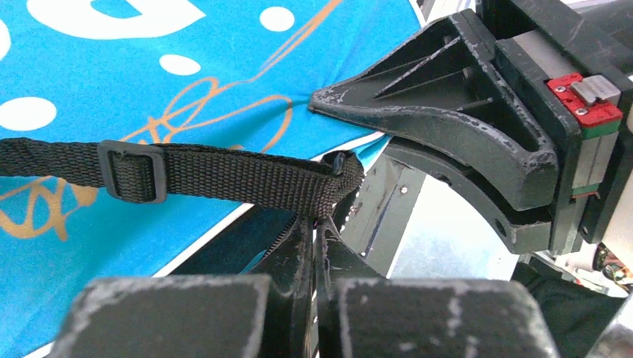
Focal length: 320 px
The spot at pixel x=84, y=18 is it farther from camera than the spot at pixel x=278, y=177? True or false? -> true
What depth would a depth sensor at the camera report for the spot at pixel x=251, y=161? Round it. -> 11 centimetres
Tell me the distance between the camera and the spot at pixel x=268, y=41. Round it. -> 20 centimetres
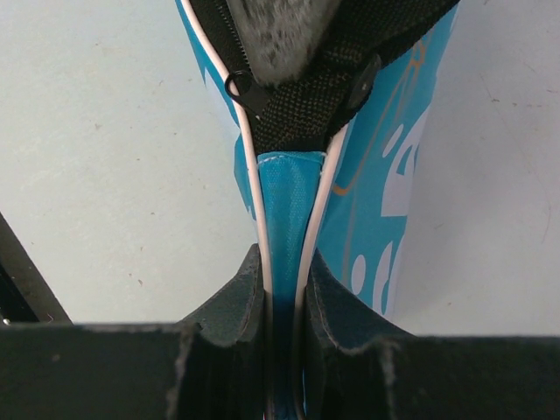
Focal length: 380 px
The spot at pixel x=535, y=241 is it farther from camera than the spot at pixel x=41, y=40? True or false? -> true
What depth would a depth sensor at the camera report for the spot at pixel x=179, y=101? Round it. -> 29 centimetres
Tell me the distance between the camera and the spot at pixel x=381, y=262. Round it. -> 22 centimetres
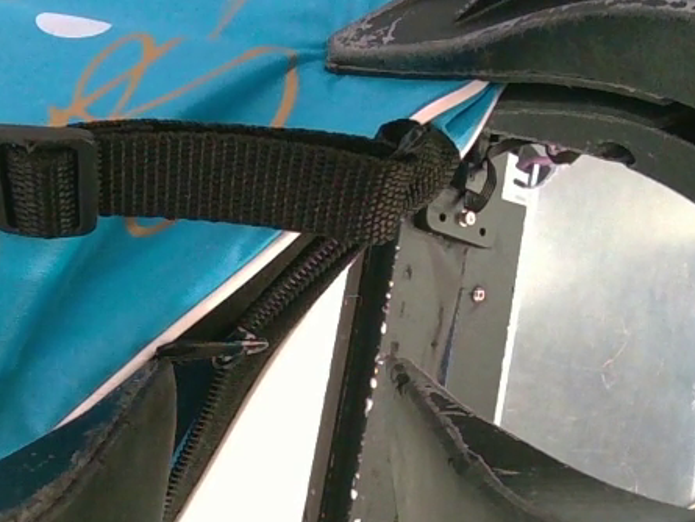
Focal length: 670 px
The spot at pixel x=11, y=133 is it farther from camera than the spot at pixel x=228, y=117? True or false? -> false
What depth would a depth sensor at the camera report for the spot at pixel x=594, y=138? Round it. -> 16 centimetres
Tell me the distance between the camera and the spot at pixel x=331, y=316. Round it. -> 38 centimetres
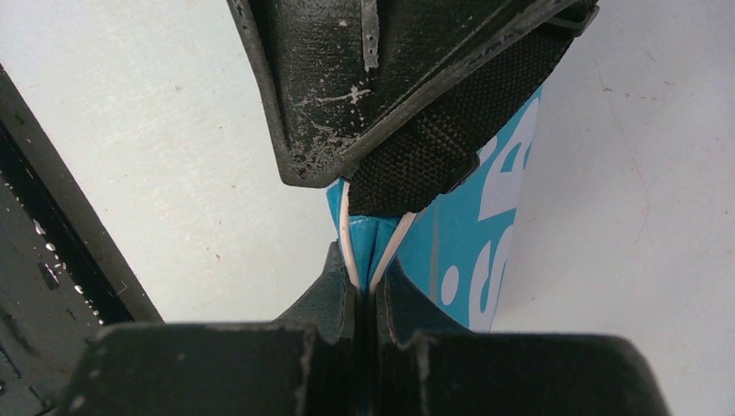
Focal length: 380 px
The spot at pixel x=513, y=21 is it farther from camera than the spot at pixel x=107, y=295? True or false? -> false
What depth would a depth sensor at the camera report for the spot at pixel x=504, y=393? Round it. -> 3 centimetres
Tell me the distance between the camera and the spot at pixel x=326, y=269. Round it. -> 11 centimetres
